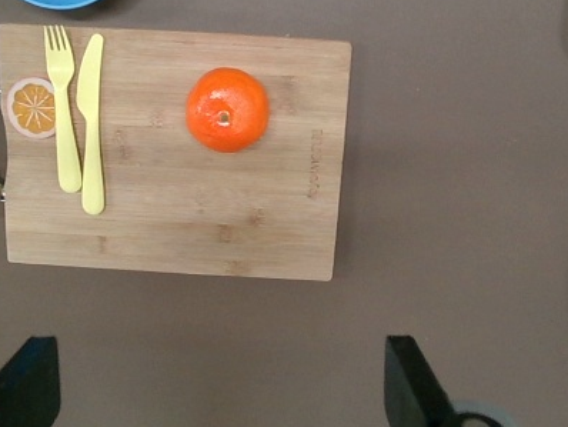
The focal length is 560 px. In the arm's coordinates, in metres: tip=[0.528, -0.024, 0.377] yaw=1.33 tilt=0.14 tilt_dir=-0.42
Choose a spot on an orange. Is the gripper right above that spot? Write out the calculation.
Orange: pixel (227, 109)
Where the gripper would land: (255, 127)
Error right in the picture ≈ -0.023 m
Error up in the picture ≈ 0.017 m
Picture right, in the arm's axes = (cos(yaw), sin(yaw)) = (cos(1.33), sin(1.33)) = (0.238, 0.971)
Picture up, in the arm's axes = (-sin(yaw), cos(yaw)) = (-0.971, 0.238)
Move = error right × picture right + error up × picture up = -0.023 × (0.238, 0.971) + 0.017 × (-0.971, 0.238) = (-0.022, -0.018) m
New position = tip + move = (0.528, -0.024) + (-0.022, -0.018) = (0.506, -0.042) m
Distance to move = √((-0.022)² + (-0.018)²) = 0.028 m
Lined up (within 0.02 m)? 0.028 ≥ 0.02, so no
